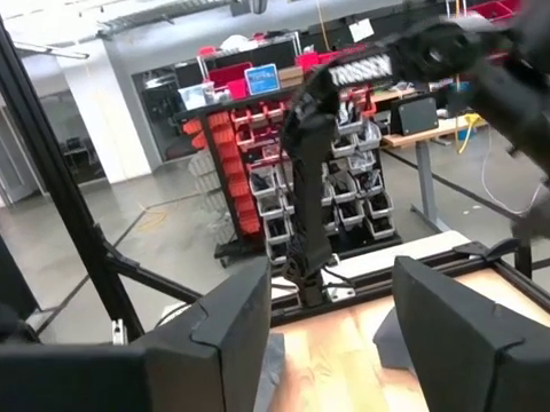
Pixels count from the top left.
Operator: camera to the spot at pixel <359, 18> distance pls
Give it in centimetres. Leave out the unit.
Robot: 480.1
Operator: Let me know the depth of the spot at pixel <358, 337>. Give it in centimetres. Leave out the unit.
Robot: 65.5
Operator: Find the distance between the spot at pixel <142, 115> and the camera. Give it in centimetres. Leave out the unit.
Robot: 535.6
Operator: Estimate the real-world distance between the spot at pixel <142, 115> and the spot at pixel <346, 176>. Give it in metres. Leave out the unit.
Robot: 3.932
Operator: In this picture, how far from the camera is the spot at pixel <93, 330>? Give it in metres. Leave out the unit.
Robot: 2.501
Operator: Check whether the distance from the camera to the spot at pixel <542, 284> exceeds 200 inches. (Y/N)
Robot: N
